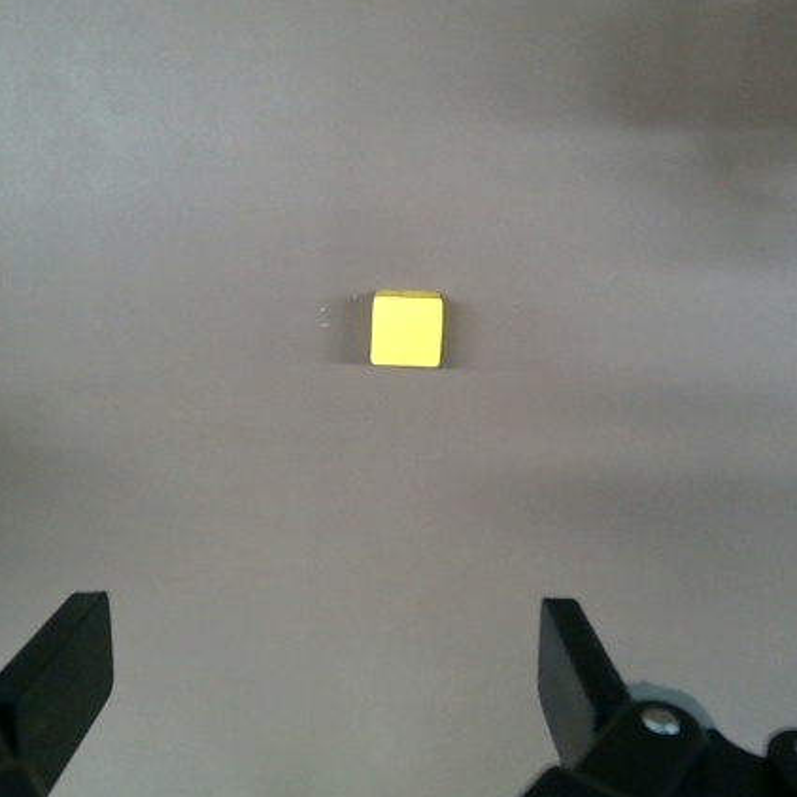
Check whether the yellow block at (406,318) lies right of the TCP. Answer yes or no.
Yes
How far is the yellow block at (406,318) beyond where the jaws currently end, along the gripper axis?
Looks like 35.0cm.
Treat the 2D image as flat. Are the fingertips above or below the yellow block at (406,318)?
The fingertips appear below the yellow block at (406,318) in the 2D image.
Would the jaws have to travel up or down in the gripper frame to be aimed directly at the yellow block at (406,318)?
The gripper should go up.
